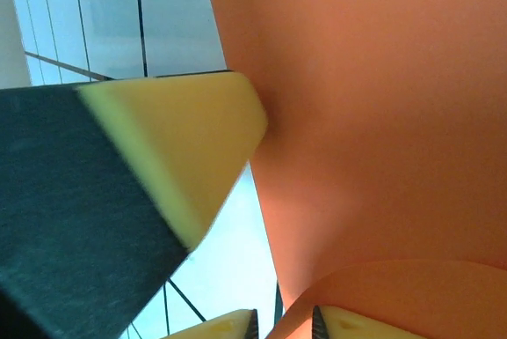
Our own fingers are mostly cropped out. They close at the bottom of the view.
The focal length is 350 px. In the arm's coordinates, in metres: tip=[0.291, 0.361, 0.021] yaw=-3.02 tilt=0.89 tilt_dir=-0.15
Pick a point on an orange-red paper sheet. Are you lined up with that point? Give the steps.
Orange-red paper sheet: at (407, 162)
Spot straight below the gripper: (299, 319)
Offset right in the image ≈ 0.026 m
Offset up in the image ≈ 0.046 m
Image right, in the arm's axes = (cos(yaw), sin(yaw)) = (cos(-3.02), sin(-3.02)) = (-0.993, -0.121)
Image up, in the arm's axes = (-sin(yaw), cos(yaw)) = (0.121, -0.993)
Move = offset right × image right + offset up × image up = 0.026 × (-0.993, -0.121) + 0.046 × (0.121, -0.993) = (-0.020, -0.049) m
Target = tip + move = (0.291, 0.361) + (-0.020, -0.049) = (0.271, 0.312) m
Distance to move = √((-0.020)² + (-0.049)²) = 0.053 m
Lined up (within 0.02 m)? 0.053 ≥ 0.02, so no
